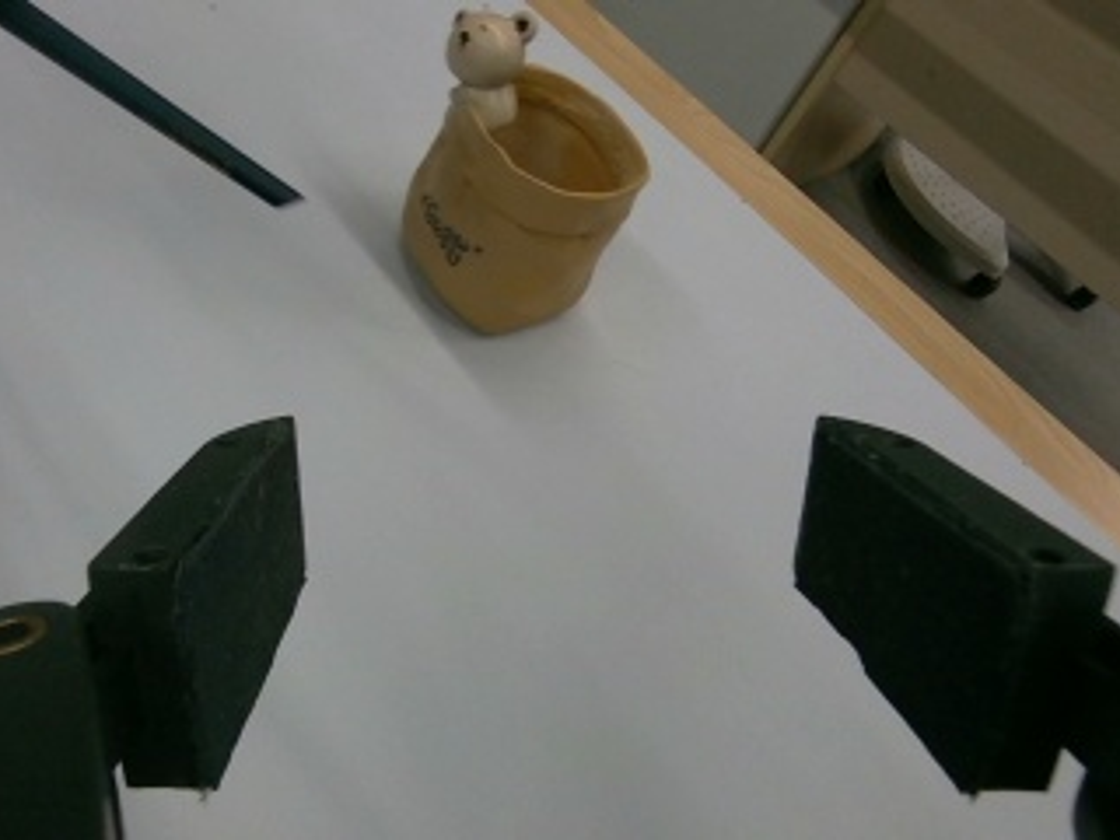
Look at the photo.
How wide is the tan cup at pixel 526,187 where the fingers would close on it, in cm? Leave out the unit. 7.5
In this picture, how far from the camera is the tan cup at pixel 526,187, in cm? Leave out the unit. 25.5
